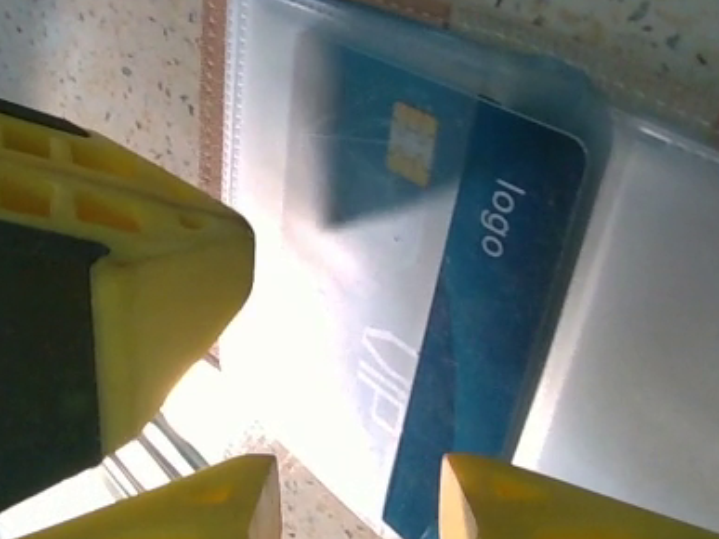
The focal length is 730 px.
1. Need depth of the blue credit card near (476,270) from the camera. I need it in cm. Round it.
11
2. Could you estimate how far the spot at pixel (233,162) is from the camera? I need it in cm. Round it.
15
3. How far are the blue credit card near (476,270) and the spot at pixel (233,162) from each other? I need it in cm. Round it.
6
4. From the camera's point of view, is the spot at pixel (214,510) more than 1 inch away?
yes
